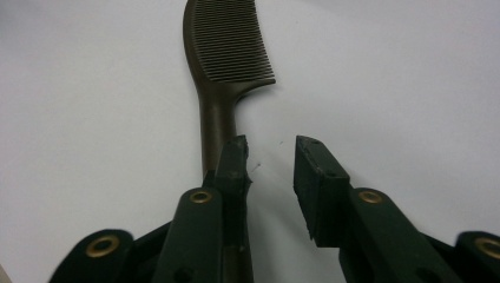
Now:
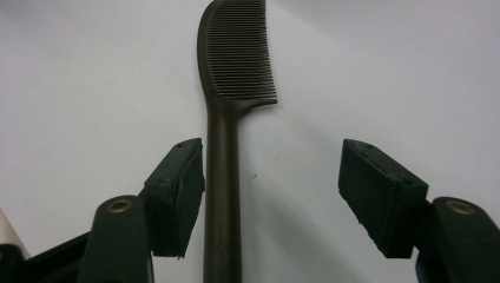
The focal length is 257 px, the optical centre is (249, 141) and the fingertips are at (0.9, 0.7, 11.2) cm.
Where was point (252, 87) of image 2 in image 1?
[246, 69]
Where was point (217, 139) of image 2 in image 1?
[212, 126]
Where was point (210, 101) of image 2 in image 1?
[201, 87]
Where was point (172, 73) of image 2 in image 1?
[159, 65]
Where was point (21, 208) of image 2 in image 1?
out of view
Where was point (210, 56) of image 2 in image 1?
[198, 41]
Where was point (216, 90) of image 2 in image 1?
[206, 75]
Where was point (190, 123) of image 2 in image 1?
[182, 115]
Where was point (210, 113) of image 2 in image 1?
[202, 100]
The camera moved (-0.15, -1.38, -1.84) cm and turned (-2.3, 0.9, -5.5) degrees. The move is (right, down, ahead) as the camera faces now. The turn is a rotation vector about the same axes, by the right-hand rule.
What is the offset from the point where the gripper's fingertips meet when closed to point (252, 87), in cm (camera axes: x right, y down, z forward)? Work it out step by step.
Same point in image 1: (246, 69)
Lens distortion: small
Corrected for the turn = (246, 69) rotated by (2.3, -0.9, 5.5) degrees = (249, 58)
Parallax in y = 58 − 87 = -29 px
Pixels from centre = 58 − 141 = -83 px
Depth = (focal length × move down − pixels from centre × move ahead) / parallax = (257 × (-1.38) − (-83) × (-1.84)) / (-29) = (-354.66 − 152.72) / (-29) = -507.38 / (-29) = 17.5 cm
Right of the camera = (x − centre x) × depth / focal length = (252 − 249) × 17.5 / 257 = 0.2 cm
Down from the camera = (y − centre y) × depth / focal length = (87 − 141) × 17.5 / 257 = -3.7 cm
Offset = (right, down, depth) − fingertips = (0.2, -3.7, 17.5) − (0.9, 0.7, 11.2) = (-0.7, -4.4, 6.3) cm
Would the fingertips close on that exact spot? no
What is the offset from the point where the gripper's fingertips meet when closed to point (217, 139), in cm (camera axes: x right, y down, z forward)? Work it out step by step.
Same point in image 1: (212, 126)
Lens distortion: small
Corrected for the turn = (212, 126) rotated by (2.3, -0.9, 5.5) degrees = (210, 112)
Parallax in y = 112 − 139 = -27 px
Pixels from centre = 112 − 141 = -29 px
Depth = (focal length × move down − pixels from centre × move ahead) / parallax = (257 × (-1.38) − (-29) × (-1.84)) / (-27) = (-354.66 − 53.36) / (-27) = -408.02 / (-27) = 15.1 cm
Right of the camera = (x − centre x) × depth / focal length = (217 − 249) × 15.1 / 257 = -1.9 cm
Down from the camera = (y − centre y) × depth / focal length = (139 − 141) × 15.1 / 257 = -0.1 cm
Offset = (right, down, depth) − fingertips = (-1.9, -0.1, 15.1) − (0.9, 0.7, 11.2) = (-2.8, -0.8, 3.9) cm
Would the fingertips close on that exact spot? no
